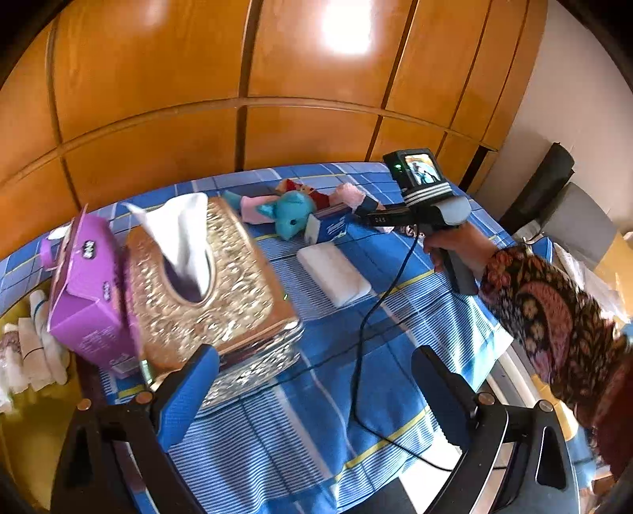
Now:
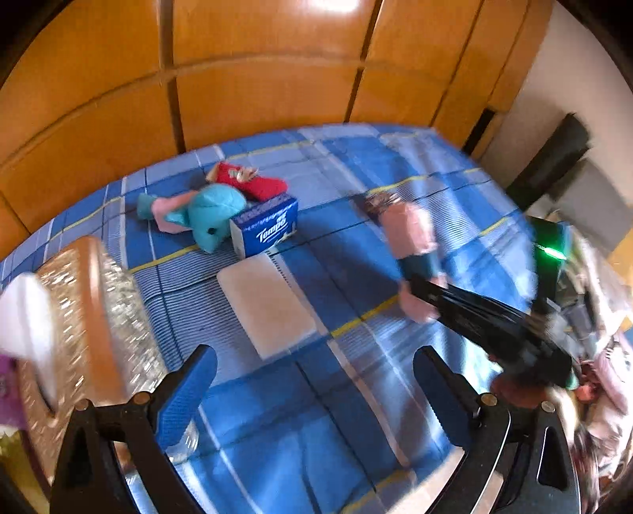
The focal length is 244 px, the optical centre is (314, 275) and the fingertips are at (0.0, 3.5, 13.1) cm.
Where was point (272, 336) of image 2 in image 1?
[343, 291]
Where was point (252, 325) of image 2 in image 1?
[328, 285]
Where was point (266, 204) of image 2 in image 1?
[333, 207]
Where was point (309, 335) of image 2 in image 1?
[365, 294]
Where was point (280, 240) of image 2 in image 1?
[337, 236]
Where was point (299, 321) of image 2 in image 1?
[359, 285]
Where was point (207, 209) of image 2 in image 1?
[295, 204]
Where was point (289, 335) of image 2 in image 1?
[353, 293]
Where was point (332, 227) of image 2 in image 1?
[371, 233]
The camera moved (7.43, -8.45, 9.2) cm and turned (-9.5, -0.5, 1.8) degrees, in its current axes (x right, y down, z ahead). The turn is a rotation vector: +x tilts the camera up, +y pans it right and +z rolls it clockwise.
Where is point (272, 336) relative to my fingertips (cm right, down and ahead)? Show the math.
In image 1: (343, 291)
Lens distortion: small
Corrected for the turn = (343, 291) rotated by (9.5, 0.5, -1.8) degrees = (345, 249)
Disparity in y = 249 - 336 = -87 px
Pixels from centre = 249 - 275 = -26 px
Depth = (focal length · move down - pixels from centre · move ahead) / disparity = (244 · (-8.45) - (-26) · 9.2) / (-87) = (-2061.8 - (-239.2)) / (-87) = -1822.6 / (-87) = 20.9 cm
Right of the camera = (x - centre x) · depth / focal length = (272 - 314) · 20.9 / 244 = -3.6 cm
Down from the camera = (y - centre y) · depth / focal length = (336 - 275) · 20.9 / 244 = 5.2 cm
From the fingertips = (right, down, depth) - fingertips = (-3.6, 5.2, 20.9) - (0.0, 3.5, 13.1) = (-3.6, 1.7, 7.8) cm
Between the fingers? no
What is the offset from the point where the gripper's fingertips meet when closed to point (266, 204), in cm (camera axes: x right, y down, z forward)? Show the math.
In image 1: (333, 207)
Lens distortion: small
Corrected for the turn = (333, 207) rotated by (9.5, 0.5, -1.8) degrees = (333, 160)
Disparity in x = 333 - 266 = 67 px
Pixels from centre = 333 - 314 = 19 px
Depth = (focal length · move right - pixels from centre · move ahead) / disparity = (244 · 7.43 - 19 · 9.2) / 67 = (1812.92 - 174.8) / 67 = 1638.12 / 67 = 24.4 cm
Right of the camera ≈ -5.1 cm
Down from the camera ≈ -7.5 cm
From the fingertips = (right, down, depth) - fingertips = (-5.1, -7.5, 24.4) - (0.0, 3.5, 13.1) = (-5.1, -11.0, 11.3) cm
Between the fingers? no
